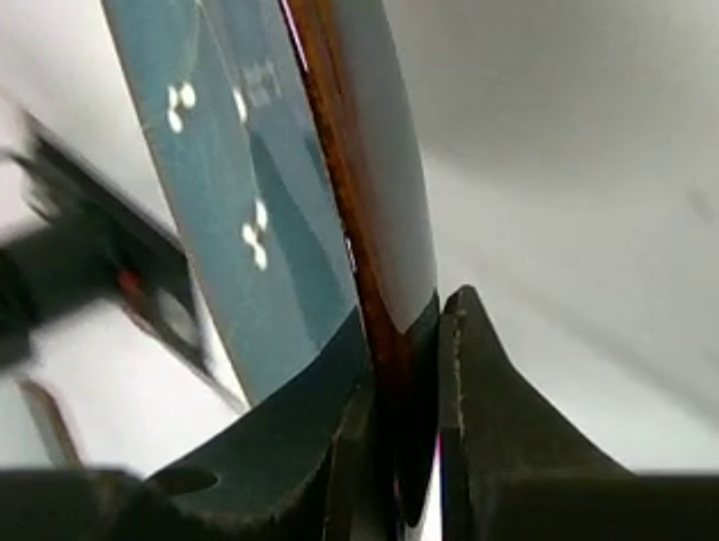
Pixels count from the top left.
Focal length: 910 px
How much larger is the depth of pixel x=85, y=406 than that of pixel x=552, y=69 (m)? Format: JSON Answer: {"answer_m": 0.603}
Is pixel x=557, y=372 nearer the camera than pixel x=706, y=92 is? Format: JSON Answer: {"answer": false}
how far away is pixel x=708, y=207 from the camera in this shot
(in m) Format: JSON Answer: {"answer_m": 0.215}
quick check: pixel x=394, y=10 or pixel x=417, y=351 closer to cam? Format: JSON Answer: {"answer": "pixel x=417, y=351"}
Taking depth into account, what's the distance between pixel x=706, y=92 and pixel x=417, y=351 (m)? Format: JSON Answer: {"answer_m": 0.126}
